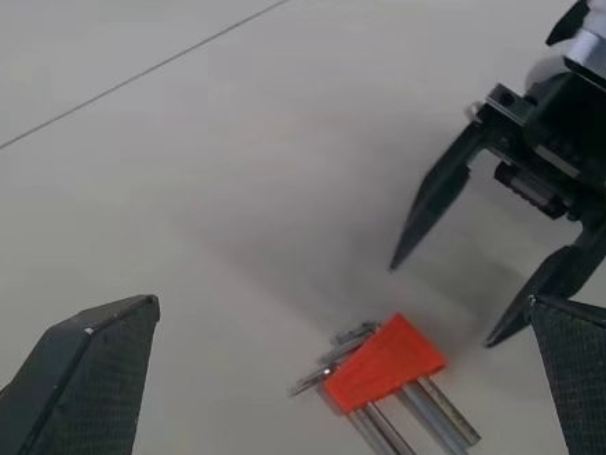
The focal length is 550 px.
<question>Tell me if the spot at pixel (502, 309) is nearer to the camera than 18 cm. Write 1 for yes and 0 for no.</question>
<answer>0</answer>
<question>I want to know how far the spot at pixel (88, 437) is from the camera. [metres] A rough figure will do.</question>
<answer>0.07 m</answer>
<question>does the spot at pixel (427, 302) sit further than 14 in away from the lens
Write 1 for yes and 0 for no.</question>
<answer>0</answer>
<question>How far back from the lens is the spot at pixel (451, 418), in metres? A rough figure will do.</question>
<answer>0.21 m</answer>
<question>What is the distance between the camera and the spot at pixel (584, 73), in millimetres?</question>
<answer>205 mm</answer>
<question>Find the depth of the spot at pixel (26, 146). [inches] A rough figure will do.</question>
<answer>12 in</answer>
